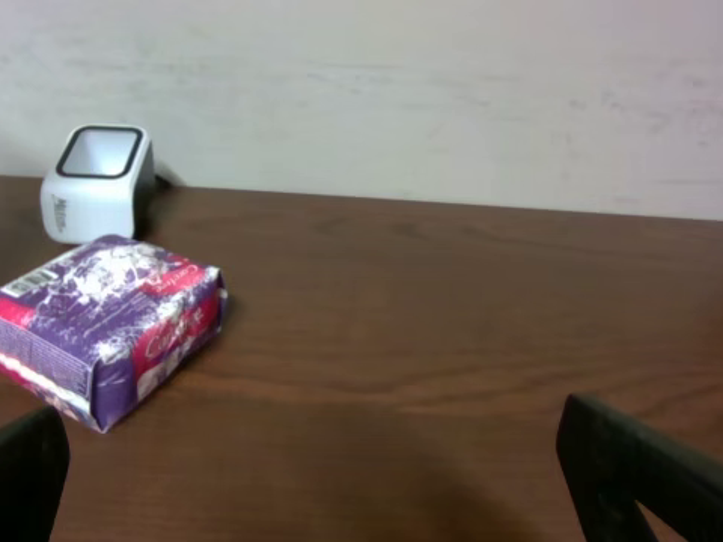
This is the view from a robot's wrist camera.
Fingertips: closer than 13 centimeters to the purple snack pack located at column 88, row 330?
No
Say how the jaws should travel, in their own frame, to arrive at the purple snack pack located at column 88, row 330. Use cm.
Using the gripper's own axes, the move from the fingertips to the purple snack pack located at column 88, row 330 is 12.5 centimeters to the left, 7.8 centimeters down and 16.9 centimeters forward.
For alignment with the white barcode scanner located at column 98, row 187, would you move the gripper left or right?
I'd say left.
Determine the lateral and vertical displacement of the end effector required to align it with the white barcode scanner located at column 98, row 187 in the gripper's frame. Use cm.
You'd move 19.2 centimeters to the left and 4.7 centimeters down.
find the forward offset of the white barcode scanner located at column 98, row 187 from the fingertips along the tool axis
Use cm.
About 36.9 centimeters along the axis.
